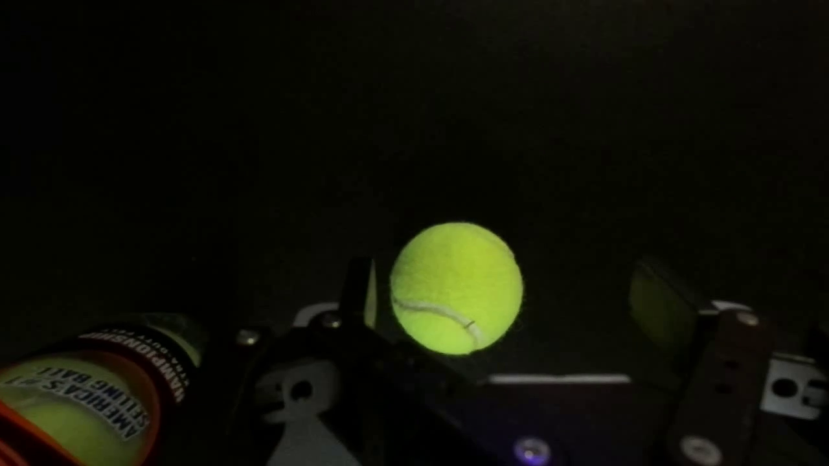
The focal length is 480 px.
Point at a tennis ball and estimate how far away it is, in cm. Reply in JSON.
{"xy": [456, 274], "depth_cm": 22.1}
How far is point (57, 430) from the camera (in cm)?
18.3
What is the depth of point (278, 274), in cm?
28.1
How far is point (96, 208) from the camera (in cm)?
27.4
